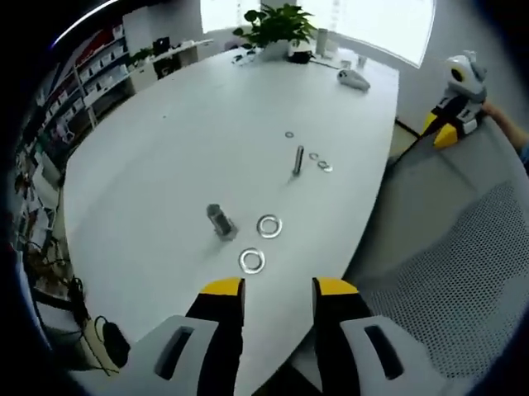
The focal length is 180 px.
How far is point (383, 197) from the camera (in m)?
0.30
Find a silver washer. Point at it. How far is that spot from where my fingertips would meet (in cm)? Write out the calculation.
Where the fingertips would meet: at (271, 268), depth: about 12.4 cm
Silver washer: at (249, 252), depth: about 23.4 cm
Forward = object depth - fingertip depth = 23.4 - 12.4 = 11.0 cm
Right of the fingertips: about -3.3 cm
Down from the fingertips: about 2.0 cm
Straight-line distance = sqrt(forward^2 + right^2 + down^2) = sqrt(11.0^2 + (-3.3)^2 + 2.0^2) = 11.7 cm
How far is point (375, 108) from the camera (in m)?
0.46
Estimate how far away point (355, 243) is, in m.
0.24
